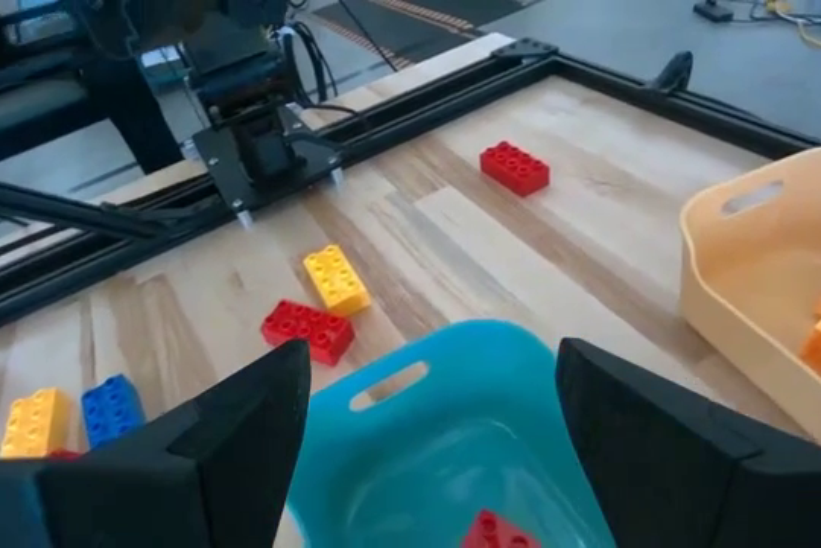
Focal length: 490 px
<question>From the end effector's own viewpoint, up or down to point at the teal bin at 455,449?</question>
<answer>down</answer>
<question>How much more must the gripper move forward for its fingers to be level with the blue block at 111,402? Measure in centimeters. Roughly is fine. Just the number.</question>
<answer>19</answer>
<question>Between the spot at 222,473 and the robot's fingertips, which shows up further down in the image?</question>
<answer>the spot at 222,473</answer>
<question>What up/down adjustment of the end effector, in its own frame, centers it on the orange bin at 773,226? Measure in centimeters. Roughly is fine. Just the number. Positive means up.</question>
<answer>-3</answer>
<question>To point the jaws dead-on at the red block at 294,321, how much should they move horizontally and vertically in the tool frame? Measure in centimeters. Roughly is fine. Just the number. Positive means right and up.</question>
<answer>(-8, -10)</answer>
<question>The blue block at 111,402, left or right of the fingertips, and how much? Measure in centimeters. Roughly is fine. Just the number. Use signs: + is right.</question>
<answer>-20</answer>
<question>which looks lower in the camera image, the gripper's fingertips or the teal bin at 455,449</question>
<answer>the teal bin at 455,449</answer>
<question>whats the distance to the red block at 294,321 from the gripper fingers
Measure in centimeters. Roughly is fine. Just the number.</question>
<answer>27</answer>
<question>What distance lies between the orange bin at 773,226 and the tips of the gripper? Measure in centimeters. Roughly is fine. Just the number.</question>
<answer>33</answer>
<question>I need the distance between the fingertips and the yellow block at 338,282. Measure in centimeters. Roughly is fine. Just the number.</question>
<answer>28</answer>
